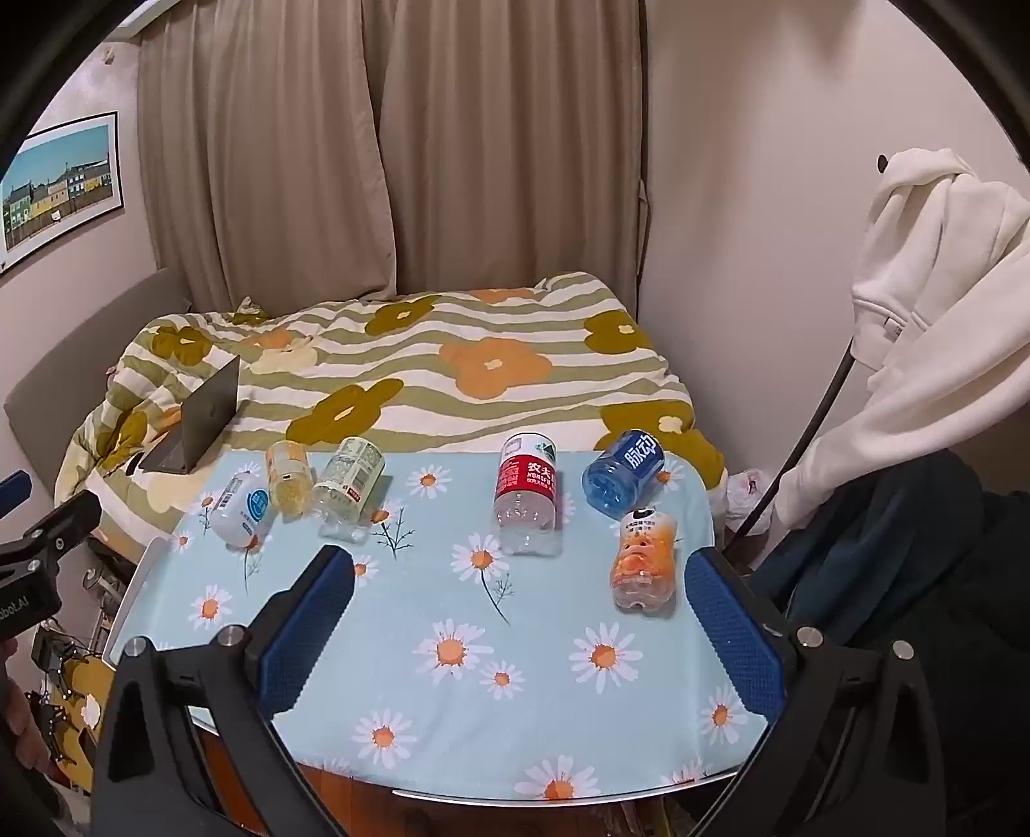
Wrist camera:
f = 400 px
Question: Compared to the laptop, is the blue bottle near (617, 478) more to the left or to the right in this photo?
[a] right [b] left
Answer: a

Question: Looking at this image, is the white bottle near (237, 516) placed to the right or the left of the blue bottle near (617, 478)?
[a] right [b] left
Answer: b

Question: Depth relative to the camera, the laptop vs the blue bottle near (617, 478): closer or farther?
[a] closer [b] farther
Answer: b

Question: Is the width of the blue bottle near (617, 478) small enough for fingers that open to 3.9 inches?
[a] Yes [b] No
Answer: a

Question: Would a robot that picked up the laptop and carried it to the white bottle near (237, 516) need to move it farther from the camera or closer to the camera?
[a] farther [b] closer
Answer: b

